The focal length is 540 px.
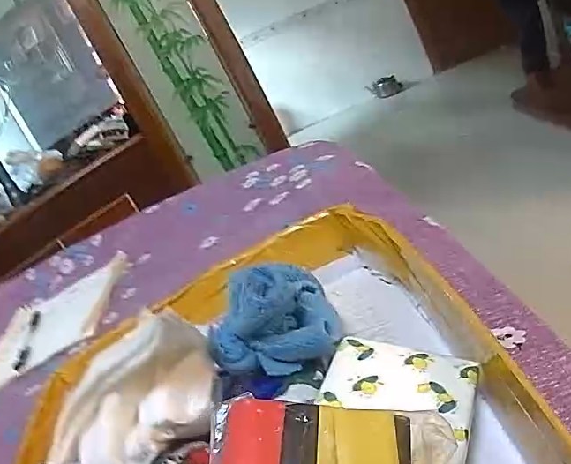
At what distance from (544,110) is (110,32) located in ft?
7.61

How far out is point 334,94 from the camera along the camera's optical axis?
15.315 ft

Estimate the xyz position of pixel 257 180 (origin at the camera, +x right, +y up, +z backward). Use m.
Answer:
(-0.035, 0.066, -0.685)

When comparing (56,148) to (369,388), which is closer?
(369,388)

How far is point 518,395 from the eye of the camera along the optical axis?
14.4 cm

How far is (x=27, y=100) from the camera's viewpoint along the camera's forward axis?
2.37 m

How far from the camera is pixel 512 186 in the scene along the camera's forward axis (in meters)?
2.15

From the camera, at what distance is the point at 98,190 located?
4.232 ft

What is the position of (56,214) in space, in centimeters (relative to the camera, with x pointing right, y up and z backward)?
(-56.7, 6.9, -127.9)

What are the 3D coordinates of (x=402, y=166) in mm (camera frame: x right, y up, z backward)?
(618, 371, -2875)

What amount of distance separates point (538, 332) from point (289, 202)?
0.35 metres

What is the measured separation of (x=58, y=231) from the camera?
1.29m

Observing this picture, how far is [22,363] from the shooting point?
1.663ft

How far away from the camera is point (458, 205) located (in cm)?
218.0

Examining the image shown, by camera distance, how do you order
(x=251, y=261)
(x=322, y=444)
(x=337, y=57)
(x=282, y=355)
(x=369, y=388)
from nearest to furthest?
(x=322, y=444) → (x=369, y=388) → (x=282, y=355) → (x=251, y=261) → (x=337, y=57)

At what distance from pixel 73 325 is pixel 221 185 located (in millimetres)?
297

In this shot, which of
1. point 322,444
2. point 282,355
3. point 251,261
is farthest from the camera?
point 251,261

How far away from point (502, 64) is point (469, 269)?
4.49 metres

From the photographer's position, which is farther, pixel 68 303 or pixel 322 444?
pixel 68 303

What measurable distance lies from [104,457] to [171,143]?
3.891 ft

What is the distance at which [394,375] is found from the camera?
17.9 centimetres

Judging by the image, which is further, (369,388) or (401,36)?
(401,36)

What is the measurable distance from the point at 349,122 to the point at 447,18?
4.962 feet
